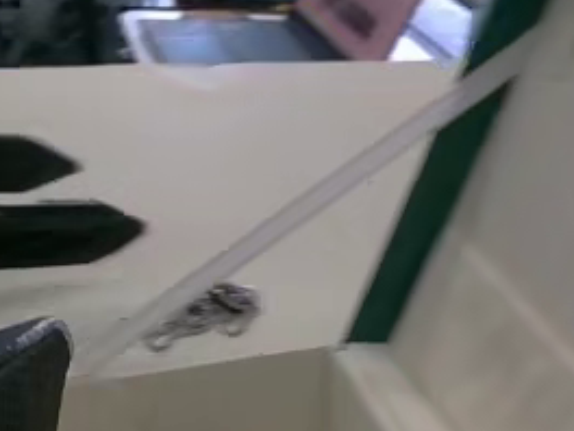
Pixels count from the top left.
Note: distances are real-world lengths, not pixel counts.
Distance (the spot at pixel (505, 153), the spot at pixel (470, 303)):
52 millimetres.
Distance (the spot at pixel (216, 423), the spot at pixel (331, 349)):
51 millimetres.
the spot at pixel (470, 303) camera range:
288 millimetres.
camera-to-spot at pixel (505, 153) distance:
286 millimetres.
depth to the spot at pixel (331, 349):
317 millimetres.
the spot at pixel (455, 323) camera range:
293 millimetres.
